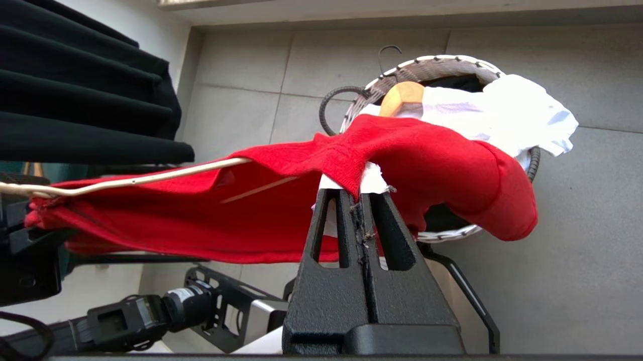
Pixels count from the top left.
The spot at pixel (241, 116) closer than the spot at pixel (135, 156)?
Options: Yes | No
No

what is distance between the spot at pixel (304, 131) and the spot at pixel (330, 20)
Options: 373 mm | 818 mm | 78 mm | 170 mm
373 mm

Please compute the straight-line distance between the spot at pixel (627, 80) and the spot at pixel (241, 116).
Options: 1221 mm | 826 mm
1221 mm

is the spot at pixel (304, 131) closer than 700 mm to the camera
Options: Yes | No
No

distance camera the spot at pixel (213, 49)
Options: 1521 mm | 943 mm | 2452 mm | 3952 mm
1521 mm

